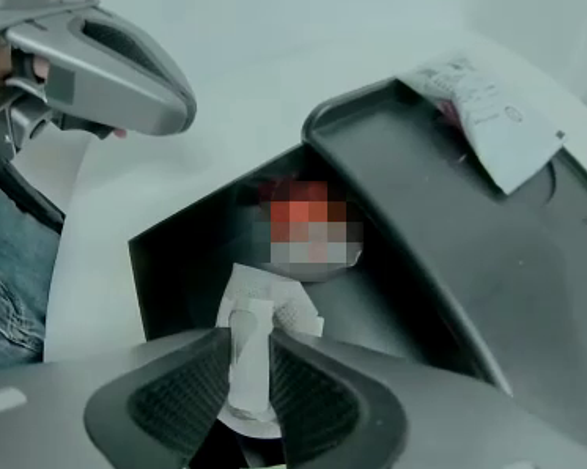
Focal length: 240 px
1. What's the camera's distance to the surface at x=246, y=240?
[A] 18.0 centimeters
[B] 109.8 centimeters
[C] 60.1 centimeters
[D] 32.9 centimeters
[A] 18.0 centimeters
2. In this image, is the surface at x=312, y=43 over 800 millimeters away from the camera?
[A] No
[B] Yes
[A] No
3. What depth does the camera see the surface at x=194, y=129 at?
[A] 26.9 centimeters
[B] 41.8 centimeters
[A] 26.9 centimeters
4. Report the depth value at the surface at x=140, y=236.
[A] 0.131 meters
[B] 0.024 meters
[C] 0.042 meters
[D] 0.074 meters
[A] 0.131 meters
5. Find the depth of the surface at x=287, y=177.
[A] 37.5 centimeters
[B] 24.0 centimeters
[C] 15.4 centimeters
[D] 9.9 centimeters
[C] 15.4 centimeters
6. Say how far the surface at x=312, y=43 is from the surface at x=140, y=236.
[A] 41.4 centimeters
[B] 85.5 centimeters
[A] 41.4 centimeters
